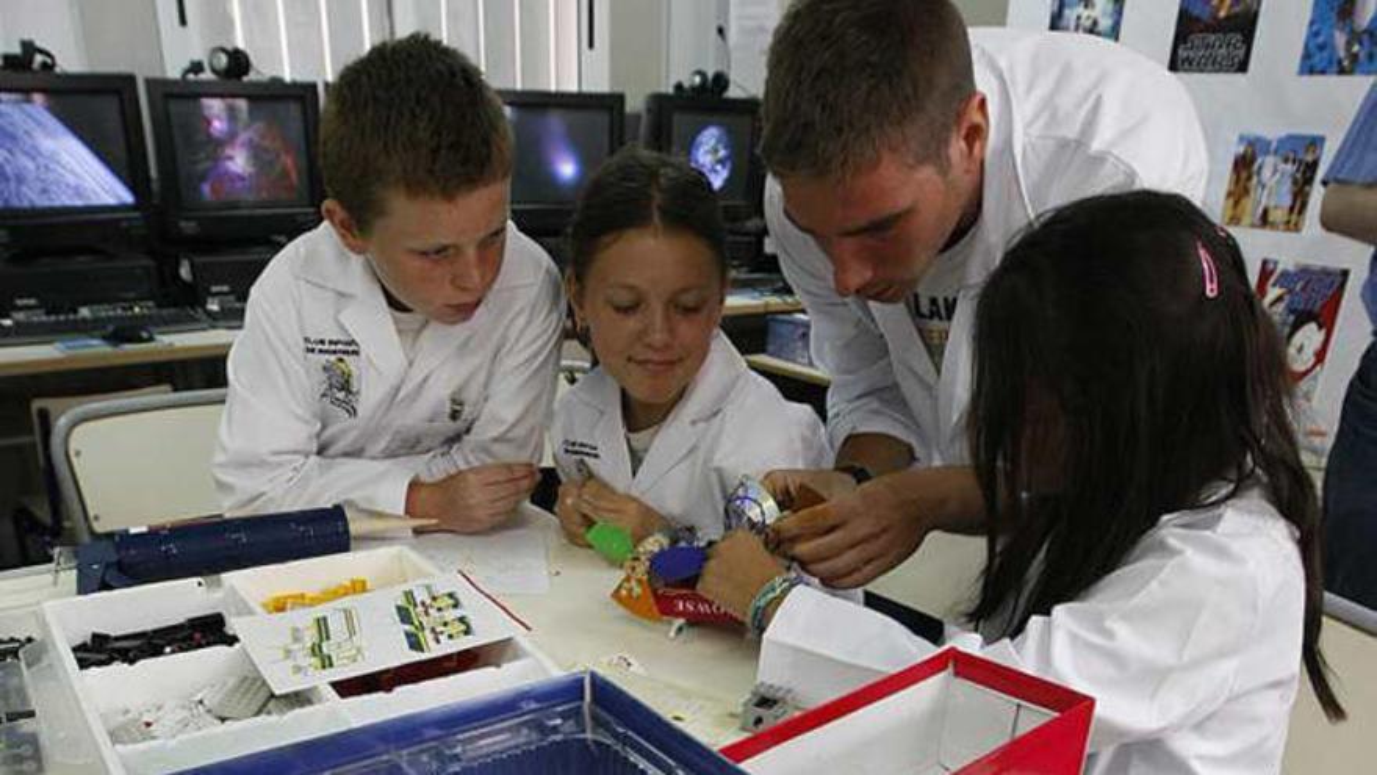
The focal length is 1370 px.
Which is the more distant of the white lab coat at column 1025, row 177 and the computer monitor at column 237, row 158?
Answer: The computer monitor.
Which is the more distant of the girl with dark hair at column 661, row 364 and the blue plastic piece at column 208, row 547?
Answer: The girl with dark hair.
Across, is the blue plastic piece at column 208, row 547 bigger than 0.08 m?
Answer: Nope.
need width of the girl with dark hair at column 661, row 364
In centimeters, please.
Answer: Roughly 30 cm.
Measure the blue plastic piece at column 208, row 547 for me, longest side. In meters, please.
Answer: Roughly 0.27 m.
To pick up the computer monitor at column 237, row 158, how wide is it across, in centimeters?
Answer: Roughly 42 cm.
